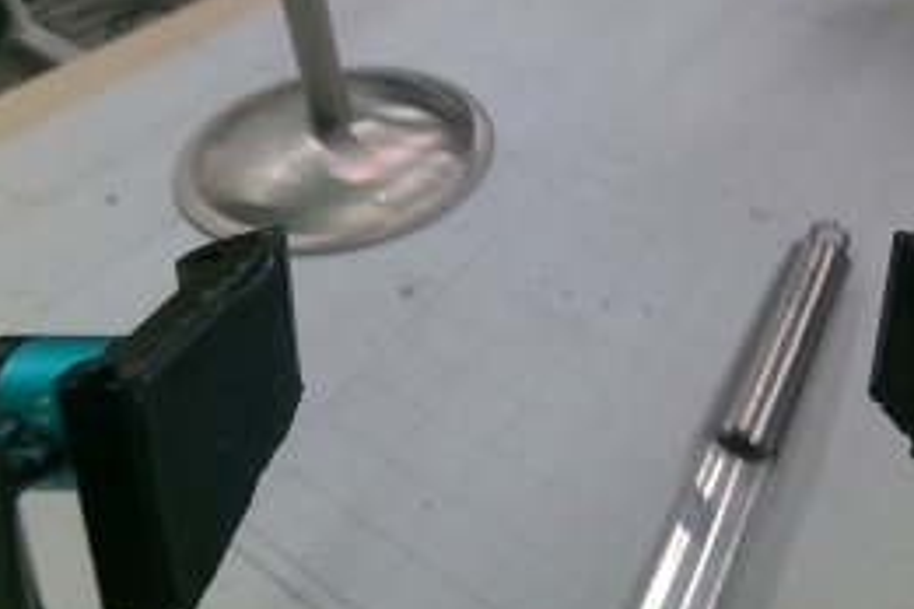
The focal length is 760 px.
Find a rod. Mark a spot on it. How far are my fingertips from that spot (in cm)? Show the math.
Where the fingertips would meet: at (576, 285), depth ≈ 11.4 cm
Rod: at (754, 400), depth ≈ 24.1 cm
Ahead = object depth - fingertip depth = 24.1 - 11.4 = 12.7 cm
Right of the fingertips ≈ 6.7 cm
Down from the fingertips ≈ 4.5 cm
Distance = sqrt(ahead^2 + right^2 + down^2) = sqrt(12.7^2 + 6.7^2 + 4.5^2) = 15.0 cm
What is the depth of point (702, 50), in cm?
42.1
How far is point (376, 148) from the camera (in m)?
0.350
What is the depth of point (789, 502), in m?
0.218
